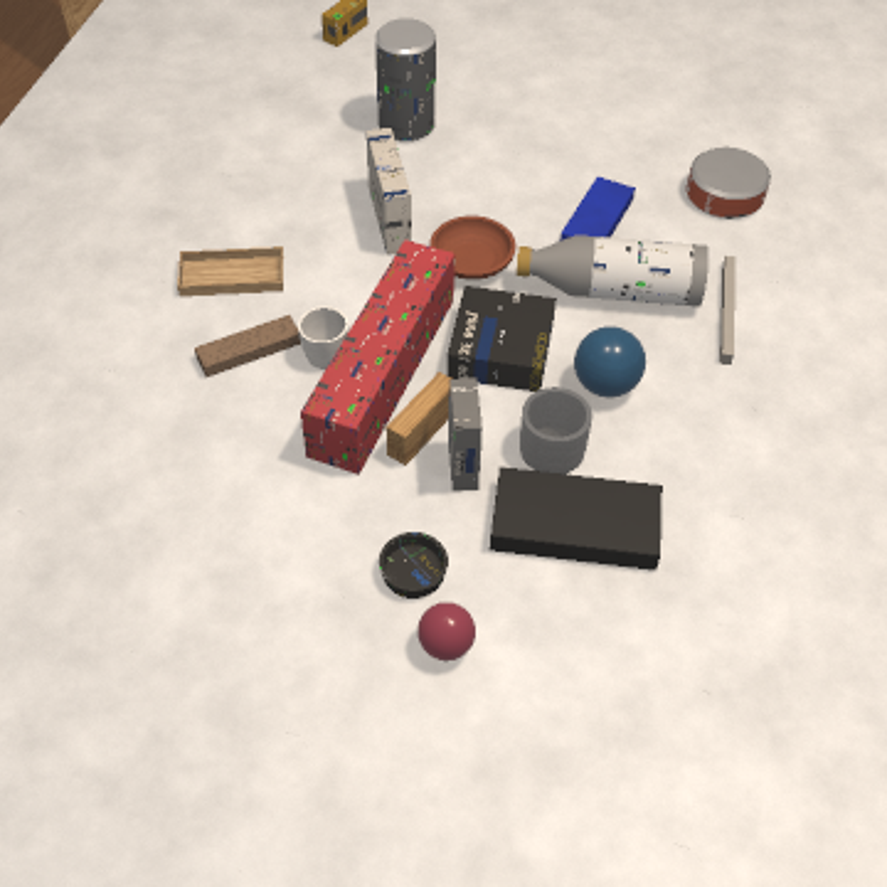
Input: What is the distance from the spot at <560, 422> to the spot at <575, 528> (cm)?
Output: 13
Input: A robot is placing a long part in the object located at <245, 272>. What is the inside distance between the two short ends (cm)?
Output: 10
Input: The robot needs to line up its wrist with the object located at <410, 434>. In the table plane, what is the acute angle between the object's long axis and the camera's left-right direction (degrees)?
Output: 55
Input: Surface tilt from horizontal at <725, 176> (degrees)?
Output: 0
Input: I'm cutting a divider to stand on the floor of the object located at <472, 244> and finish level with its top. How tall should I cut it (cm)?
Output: 2
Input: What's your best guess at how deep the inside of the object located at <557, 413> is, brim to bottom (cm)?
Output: 5
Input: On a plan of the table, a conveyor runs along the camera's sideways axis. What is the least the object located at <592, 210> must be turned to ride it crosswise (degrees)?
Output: 25
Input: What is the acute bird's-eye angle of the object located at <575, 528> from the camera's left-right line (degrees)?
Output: 8
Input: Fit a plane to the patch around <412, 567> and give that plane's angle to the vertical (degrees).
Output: 90
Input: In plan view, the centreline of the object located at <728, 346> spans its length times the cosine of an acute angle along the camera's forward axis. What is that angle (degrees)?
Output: 8
